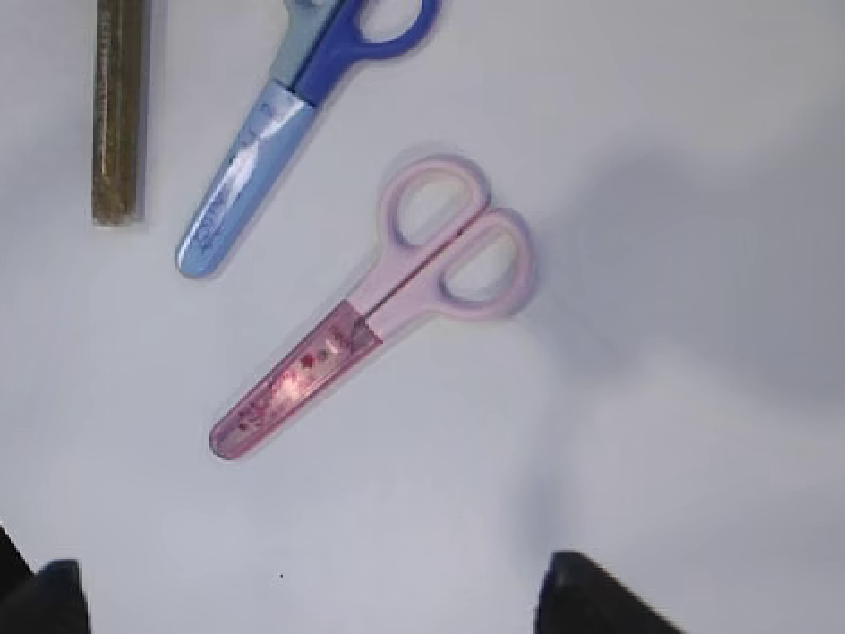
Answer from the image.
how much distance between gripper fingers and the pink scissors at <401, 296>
About 166 millimetres.
